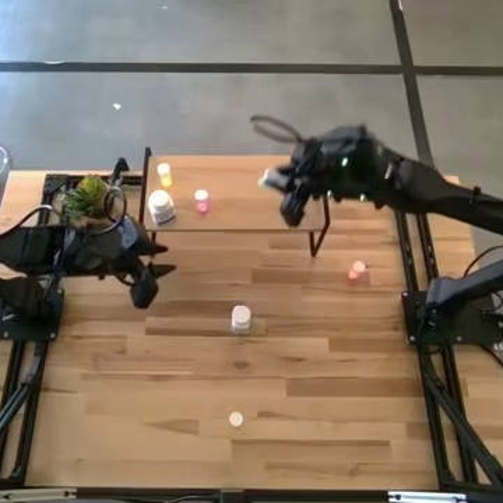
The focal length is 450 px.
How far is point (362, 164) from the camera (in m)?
0.662
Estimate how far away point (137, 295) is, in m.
0.779
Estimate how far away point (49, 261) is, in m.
0.705
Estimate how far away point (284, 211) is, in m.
0.737
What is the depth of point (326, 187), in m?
0.744
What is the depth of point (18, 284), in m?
0.896
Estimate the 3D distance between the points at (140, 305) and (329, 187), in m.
0.381
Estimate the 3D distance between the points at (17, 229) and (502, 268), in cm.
81.1
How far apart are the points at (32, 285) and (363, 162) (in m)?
0.691
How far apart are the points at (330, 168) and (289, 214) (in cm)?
10.4
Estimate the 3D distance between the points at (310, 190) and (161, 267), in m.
0.306
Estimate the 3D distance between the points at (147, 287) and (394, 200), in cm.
42.2
